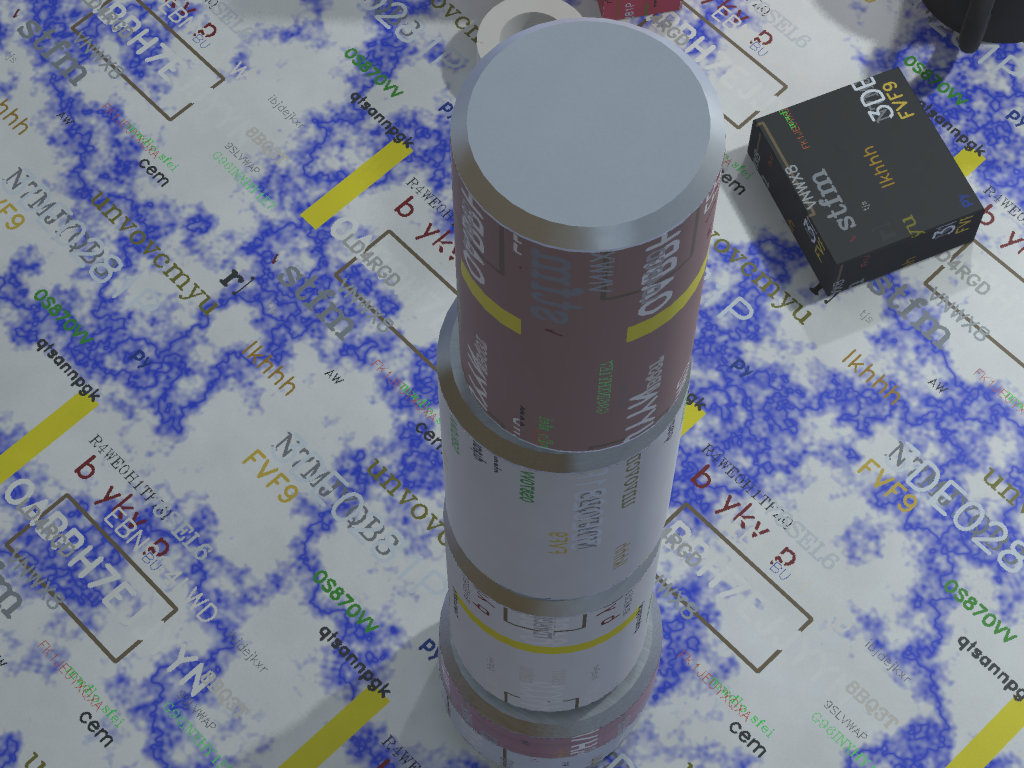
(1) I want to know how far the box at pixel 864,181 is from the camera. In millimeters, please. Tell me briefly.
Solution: 956 millimeters.
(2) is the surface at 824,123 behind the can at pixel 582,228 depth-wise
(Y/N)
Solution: Y.
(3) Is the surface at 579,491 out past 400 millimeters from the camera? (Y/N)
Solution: Y.
